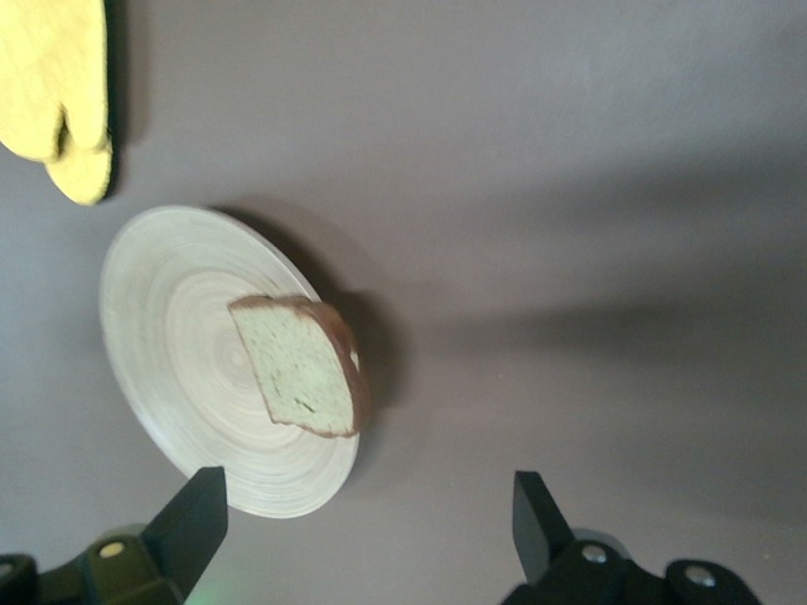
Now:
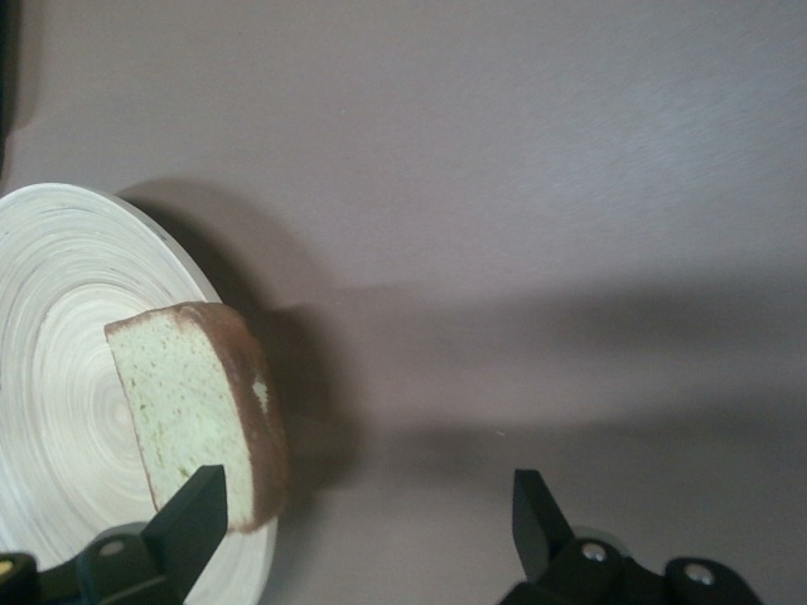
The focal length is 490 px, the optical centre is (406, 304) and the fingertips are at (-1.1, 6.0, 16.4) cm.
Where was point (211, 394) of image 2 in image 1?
[323, 359]
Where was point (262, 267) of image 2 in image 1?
[336, 263]
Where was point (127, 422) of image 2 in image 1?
[243, 364]
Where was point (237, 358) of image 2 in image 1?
[340, 340]
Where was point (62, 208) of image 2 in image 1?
[188, 223]
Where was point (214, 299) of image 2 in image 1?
[314, 295]
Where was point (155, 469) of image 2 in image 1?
[272, 397]
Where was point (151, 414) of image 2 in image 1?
[270, 363]
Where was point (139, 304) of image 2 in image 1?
[249, 287]
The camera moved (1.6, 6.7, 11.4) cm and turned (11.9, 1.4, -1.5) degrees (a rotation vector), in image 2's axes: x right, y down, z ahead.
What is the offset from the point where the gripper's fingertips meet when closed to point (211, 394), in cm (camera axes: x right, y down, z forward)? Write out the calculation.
Same point in image 1: (323, 359)
Lens distortion: small
With the camera's turn undone = (323, 359) rotated by (-11.9, -1.4, 1.5) degrees = (304, 464)
Shift in x = 304 - 211 = 93 px
Pixels from centre = 304 - 406 = -102 px
Depth = (focal length * move right - pixels from centre * move ahead) / shift = (490 * 1.6 - (-102) * 11.4) / 93 = (784 - (-1162.8)) / 93 = 1946.8 / 93 = 20.9 cm
Right of the camera = (x - centre x) * depth / focal length = (211 - 406) * 20.9 / 490 = -8.3 cm
Down from the camera = (y - centre y) * depth / focal length = (394 - 304) * 20.9 / 490 = 3.8 cm
From the fingertips = (right, down, depth) - fingertips = (-8.3, 3.8, 20.9) - (-1.1, 6.0, 16.4) = (-7.2, -2.2, 4.5) cm
If I closed now, would that point be between the fingertips? no
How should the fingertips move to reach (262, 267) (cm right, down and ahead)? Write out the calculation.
Same point in image 1: (336, 263)
Lens distortion: small
With the camera's turn undone = (336, 263) rotated by (-11.9, -1.4, 1.5) degrees = (323, 363)
Shift in y = 363 - 267 = 96 px
Pixels from centre = 363 - 304 = 59 px
Depth = (focal length * move down - pixels from centre * move ahead) / shift = (490 * 6.7 - 59 * 11.4) / 96 = (3283 - 672.6) / 96 = 2610.4 / 96 = 27.2 cm
Right of the camera = (x - centre x) * depth / focal length = (262 - 406) * 27.2 / 490 = -8.0 cm
Down from the camera = (y - centre y) * depth / focal length = (267 - 304) * 27.2 / 490 = -2.1 cm
From the fingertips = (right, down, depth) - fingertips = (-8.0, -2.1, 27.2) - (-1.1, 6.0, 16.4) = (-6.9, -8.1, 10.8) cm
If I closed now, would that point be between the fingertips? no
